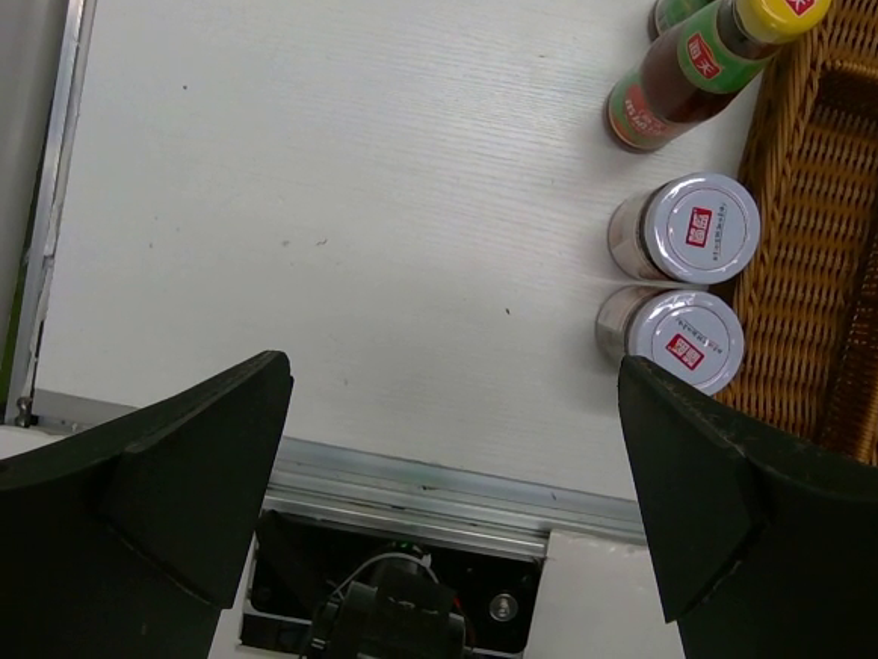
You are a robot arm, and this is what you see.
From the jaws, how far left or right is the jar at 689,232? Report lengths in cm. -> Right 12.2 cm.
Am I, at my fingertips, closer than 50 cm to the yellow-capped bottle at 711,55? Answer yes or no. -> Yes.
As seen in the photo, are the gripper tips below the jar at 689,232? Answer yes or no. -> Yes.
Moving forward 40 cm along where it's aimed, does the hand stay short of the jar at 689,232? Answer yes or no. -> No.
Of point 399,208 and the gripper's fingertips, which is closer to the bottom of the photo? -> The gripper's fingertips.
